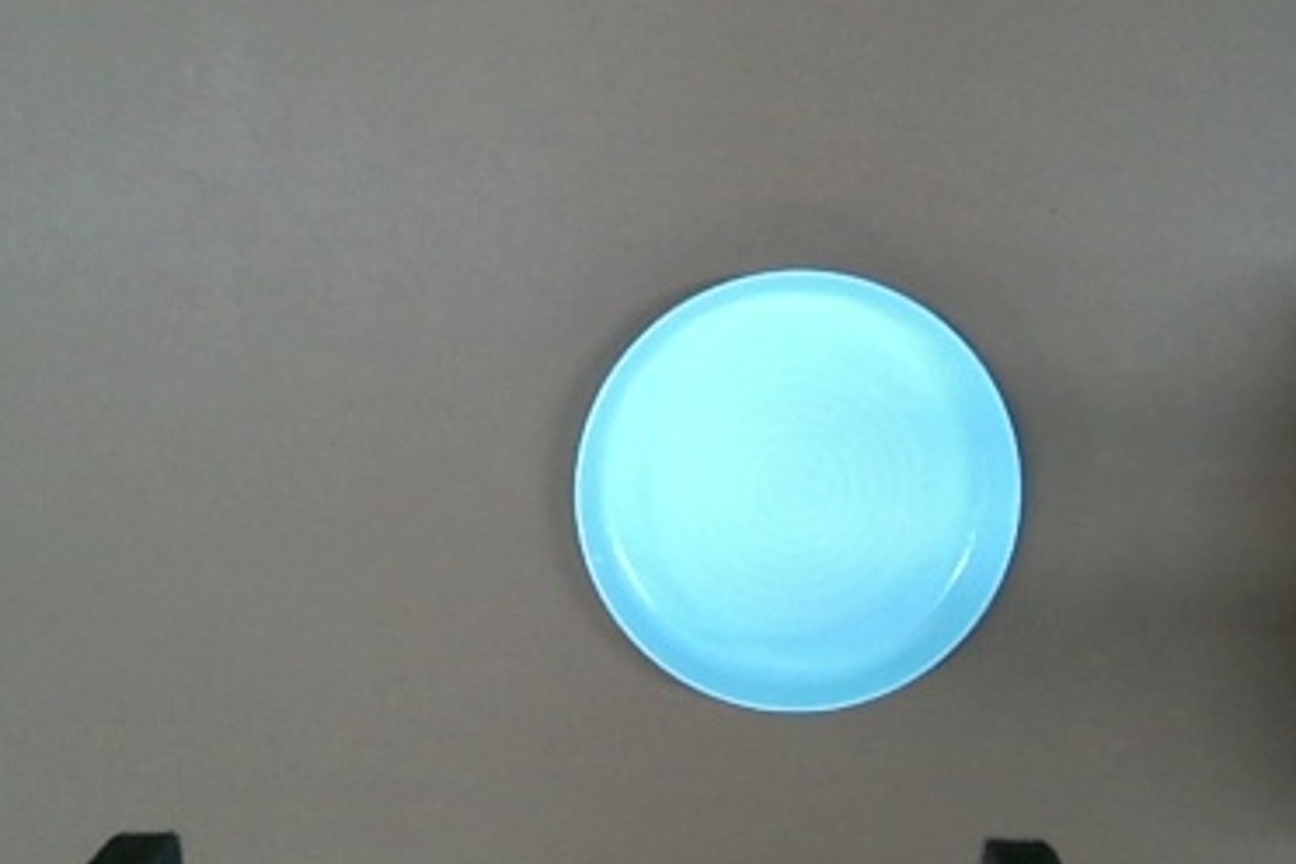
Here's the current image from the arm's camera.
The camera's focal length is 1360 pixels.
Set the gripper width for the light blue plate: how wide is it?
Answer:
18.8 cm.
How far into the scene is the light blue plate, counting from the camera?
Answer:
57.7 cm.
